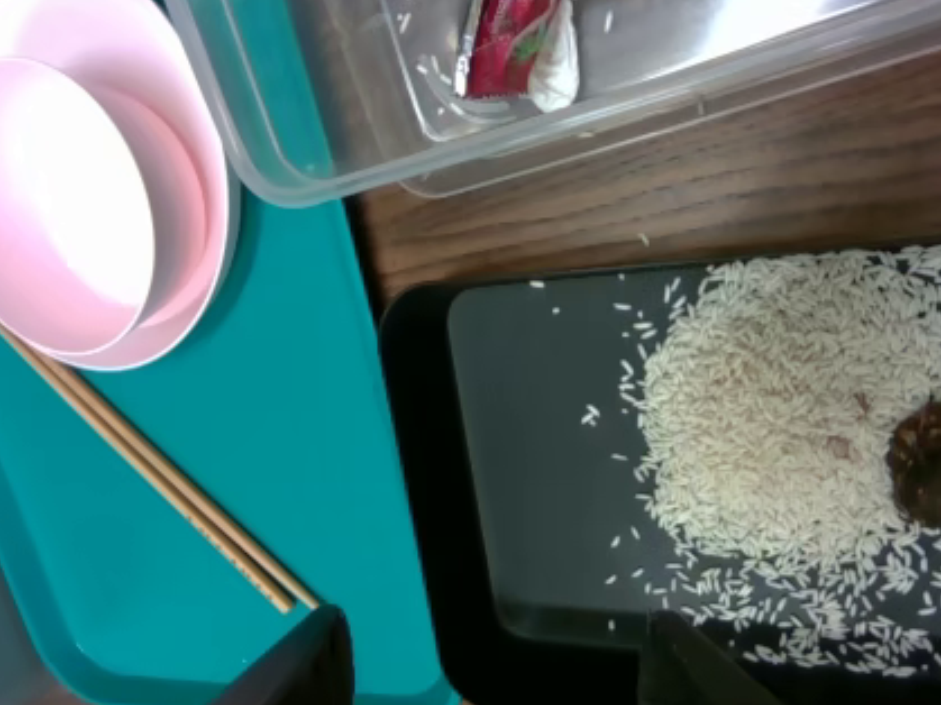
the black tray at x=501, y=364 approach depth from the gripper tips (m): 0.204
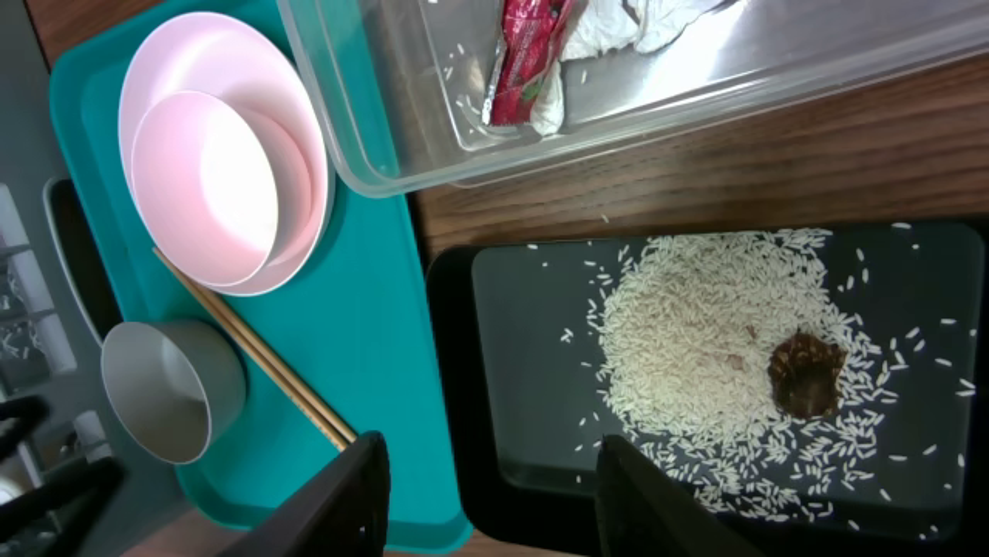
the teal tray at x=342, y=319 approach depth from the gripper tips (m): 0.240
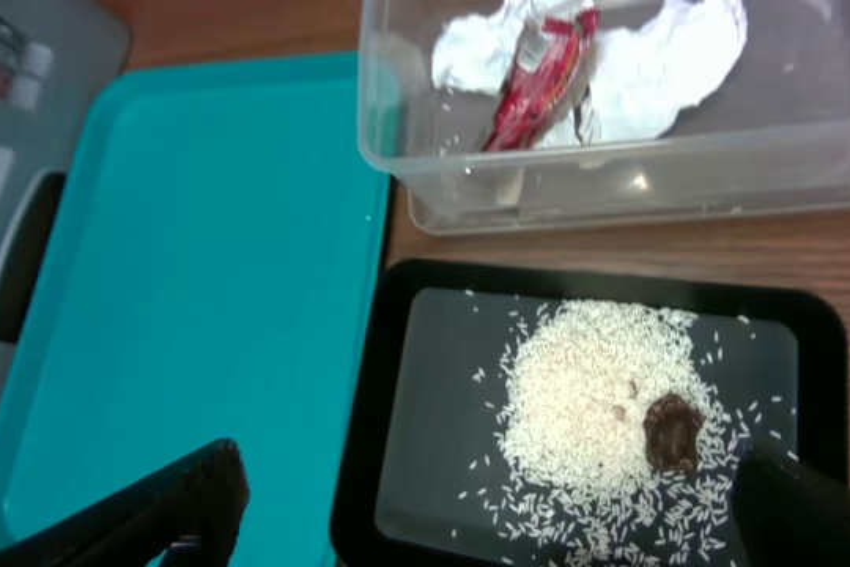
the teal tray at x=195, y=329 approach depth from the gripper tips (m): 0.269
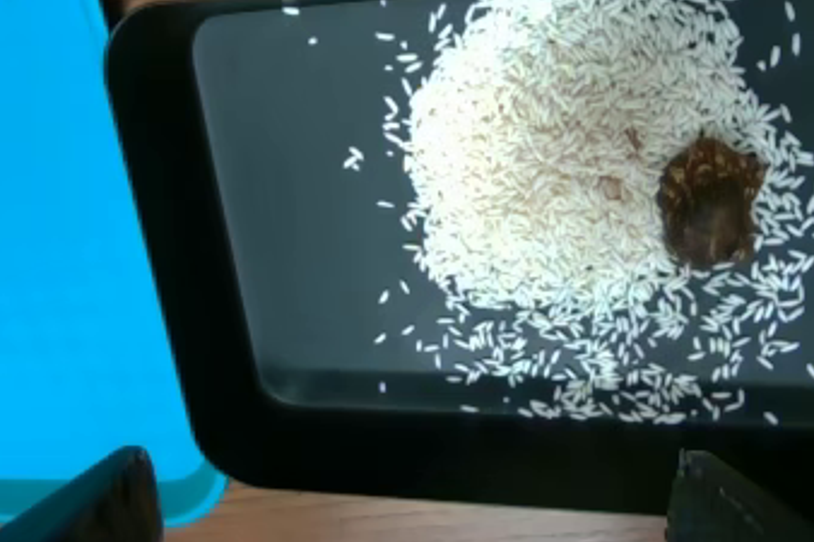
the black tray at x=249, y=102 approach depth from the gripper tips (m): 0.204
